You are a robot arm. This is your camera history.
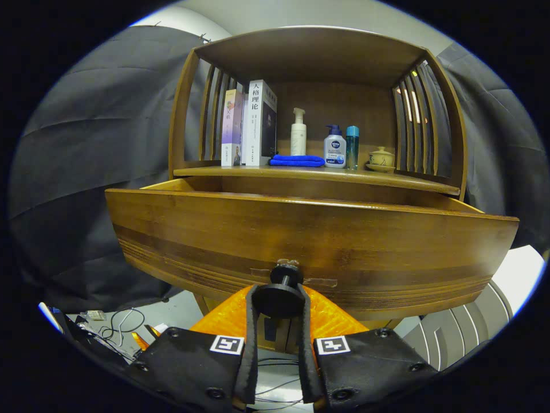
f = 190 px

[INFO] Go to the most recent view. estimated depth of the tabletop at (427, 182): 24.0 centimetres
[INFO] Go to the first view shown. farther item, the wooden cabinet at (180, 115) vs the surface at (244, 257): the wooden cabinet at (180, 115)
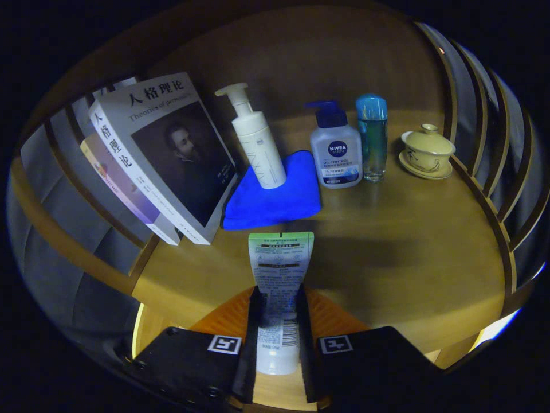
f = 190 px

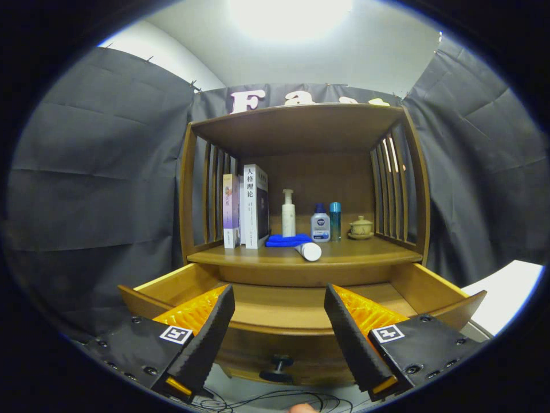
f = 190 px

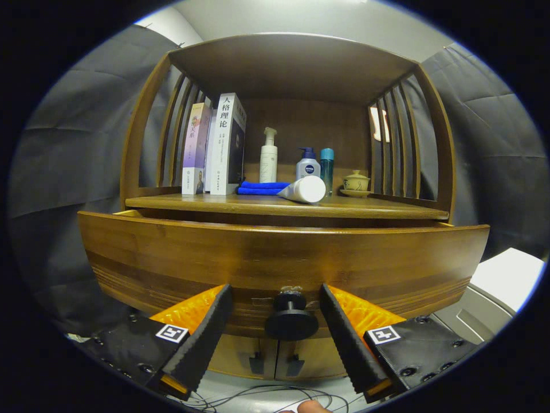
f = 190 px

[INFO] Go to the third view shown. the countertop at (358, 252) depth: 41.0 centimetres
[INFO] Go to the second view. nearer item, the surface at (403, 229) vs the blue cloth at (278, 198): the surface at (403, 229)
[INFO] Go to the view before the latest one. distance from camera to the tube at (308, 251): 35.3 centimetres
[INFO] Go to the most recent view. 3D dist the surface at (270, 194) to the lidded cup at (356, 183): 23.8 centimetres
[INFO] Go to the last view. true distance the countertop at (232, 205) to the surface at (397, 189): 39.3 centimetres
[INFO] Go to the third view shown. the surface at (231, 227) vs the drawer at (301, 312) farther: the surface at (231, 227)
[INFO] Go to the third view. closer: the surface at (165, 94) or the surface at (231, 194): the surface at (231, 194)
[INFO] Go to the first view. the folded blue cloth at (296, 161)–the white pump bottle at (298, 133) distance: 11.2 centimetres
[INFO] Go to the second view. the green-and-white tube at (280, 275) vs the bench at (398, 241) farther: the bench
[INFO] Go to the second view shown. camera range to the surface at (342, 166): 21.7 centimetres
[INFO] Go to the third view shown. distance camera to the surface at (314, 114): 41.4 centimetres
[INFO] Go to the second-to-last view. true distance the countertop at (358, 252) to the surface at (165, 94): 166.2 centimetres
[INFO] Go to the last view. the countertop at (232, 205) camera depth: 23.7 centimetres
